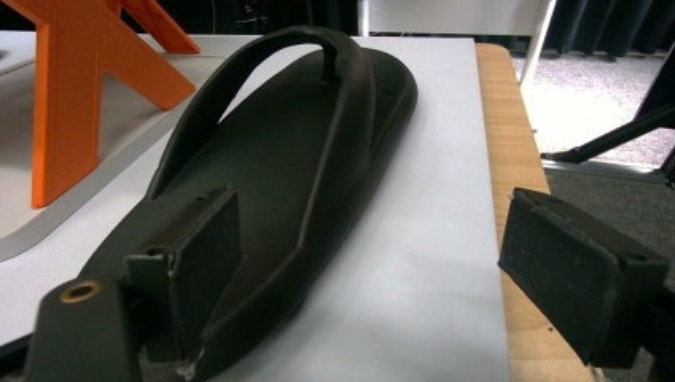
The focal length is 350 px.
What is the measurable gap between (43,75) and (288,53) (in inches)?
9.25

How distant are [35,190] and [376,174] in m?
0.176

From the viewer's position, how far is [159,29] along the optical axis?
0.343 meters

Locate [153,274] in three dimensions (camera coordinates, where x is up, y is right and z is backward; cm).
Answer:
(-1.5, -3.3, -6.2)

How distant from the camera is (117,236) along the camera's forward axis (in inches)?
5.32

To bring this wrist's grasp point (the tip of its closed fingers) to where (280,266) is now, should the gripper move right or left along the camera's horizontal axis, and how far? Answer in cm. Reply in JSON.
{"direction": "left", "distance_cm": 2.9}

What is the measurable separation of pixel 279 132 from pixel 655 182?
130.9 centimetres

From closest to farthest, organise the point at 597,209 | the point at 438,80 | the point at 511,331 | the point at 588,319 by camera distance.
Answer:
the point at 588,319
the point at 511,331
the point at 438,80
the point at 597,209

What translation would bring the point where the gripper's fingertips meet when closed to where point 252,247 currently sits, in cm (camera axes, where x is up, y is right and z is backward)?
(-1.6, -4.2, -2.5)

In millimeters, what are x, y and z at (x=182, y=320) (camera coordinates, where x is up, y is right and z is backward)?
(-25, -29, -65)

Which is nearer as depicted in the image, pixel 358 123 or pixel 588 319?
pixel 588 319

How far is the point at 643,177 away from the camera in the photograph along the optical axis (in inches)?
41.15

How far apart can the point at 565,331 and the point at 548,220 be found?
0.024 metres

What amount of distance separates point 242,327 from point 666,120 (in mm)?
1265

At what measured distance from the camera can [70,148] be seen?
0.188 metres

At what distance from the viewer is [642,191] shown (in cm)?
103.3

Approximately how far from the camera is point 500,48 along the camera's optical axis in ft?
1.283

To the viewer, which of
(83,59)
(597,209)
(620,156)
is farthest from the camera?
(620,156)

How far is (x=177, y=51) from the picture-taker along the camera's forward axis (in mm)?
356

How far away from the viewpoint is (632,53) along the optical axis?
178.3cm

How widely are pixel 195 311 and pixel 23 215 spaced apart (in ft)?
0.568

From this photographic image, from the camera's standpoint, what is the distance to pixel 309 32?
21.3cm

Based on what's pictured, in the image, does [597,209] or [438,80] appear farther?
[597,209]

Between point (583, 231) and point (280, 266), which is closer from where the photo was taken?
point (583, 231)

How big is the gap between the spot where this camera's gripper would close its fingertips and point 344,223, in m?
0.038

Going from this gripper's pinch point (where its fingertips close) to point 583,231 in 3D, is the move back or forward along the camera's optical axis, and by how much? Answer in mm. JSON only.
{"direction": "back", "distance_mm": 41}

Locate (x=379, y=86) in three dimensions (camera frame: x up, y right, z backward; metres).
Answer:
(0.073, 0.030, -0.243)
